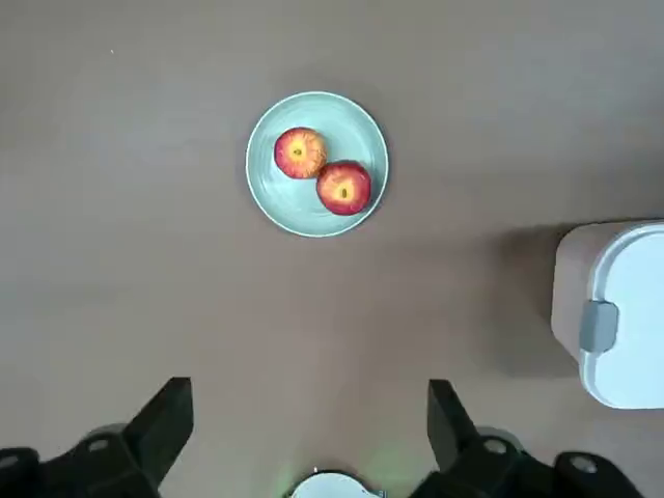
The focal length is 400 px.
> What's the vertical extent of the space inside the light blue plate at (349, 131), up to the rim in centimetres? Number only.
1.4
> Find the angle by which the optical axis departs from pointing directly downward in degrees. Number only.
14
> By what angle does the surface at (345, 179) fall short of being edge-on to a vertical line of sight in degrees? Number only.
84
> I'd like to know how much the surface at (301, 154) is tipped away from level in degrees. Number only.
3
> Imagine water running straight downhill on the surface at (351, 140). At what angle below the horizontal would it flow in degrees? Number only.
5
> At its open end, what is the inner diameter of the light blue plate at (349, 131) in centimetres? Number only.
18.8
